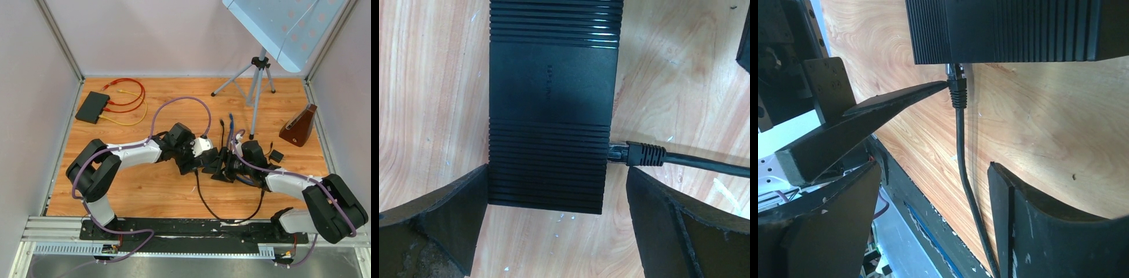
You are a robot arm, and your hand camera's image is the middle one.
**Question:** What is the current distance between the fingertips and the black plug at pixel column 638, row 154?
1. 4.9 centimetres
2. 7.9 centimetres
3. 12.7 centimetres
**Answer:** 1. 4.9 centimetres

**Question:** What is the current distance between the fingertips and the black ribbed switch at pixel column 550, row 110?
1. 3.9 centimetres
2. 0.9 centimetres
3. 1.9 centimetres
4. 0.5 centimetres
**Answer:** 1. 3.9 centimetres

